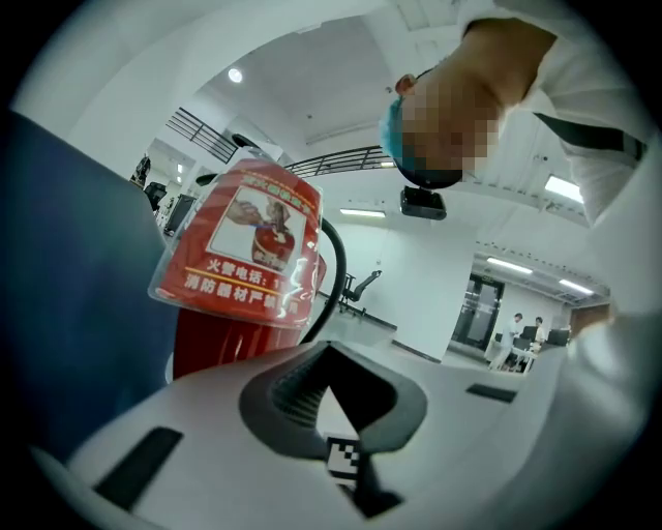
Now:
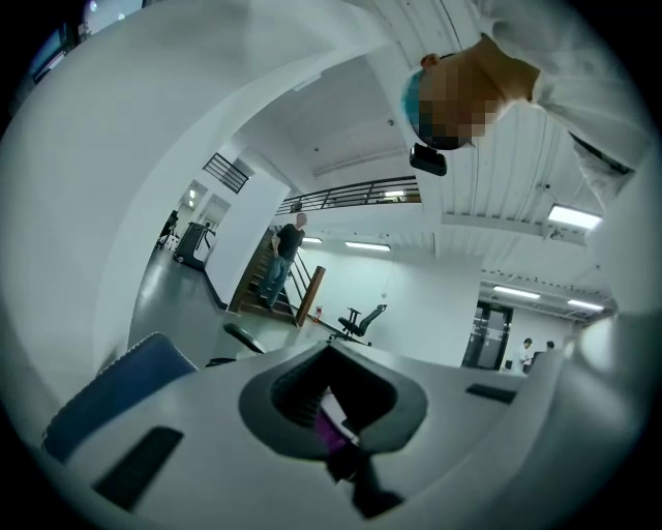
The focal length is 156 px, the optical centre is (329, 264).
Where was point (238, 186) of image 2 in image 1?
[227, 157]
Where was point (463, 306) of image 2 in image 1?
[456, 279]
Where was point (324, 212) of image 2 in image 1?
[317, 179]
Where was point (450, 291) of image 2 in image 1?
[444, 259]
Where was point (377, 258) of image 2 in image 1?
[371, 225]
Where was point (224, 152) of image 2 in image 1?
[212, 122]
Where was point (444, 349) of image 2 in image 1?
[436, 320]
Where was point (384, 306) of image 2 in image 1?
[378, 272]
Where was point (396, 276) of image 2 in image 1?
[391, 244]
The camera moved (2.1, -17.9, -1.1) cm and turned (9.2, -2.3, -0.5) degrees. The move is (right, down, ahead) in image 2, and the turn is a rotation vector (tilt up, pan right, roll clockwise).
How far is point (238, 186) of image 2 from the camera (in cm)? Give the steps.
Match in image 1: (227, 157)
Lens distortion: too large to triangulate
Depth by eye: about 489.1 cm
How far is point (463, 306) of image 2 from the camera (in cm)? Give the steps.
Match in image 1: (456, 279)
Lens distortion: too large to triangulate
Depth by eye: about 227.5 cm
